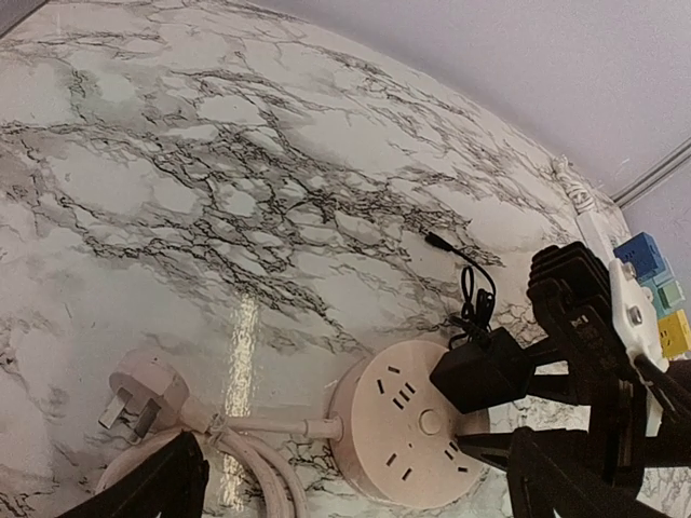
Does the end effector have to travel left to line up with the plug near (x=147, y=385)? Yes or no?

Yes.

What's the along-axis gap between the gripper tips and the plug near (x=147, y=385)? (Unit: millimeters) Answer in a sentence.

Projected onto the approach axis, the distance from the fingertips to the plug near (x=147, y=385) comes to 39 millimeters.

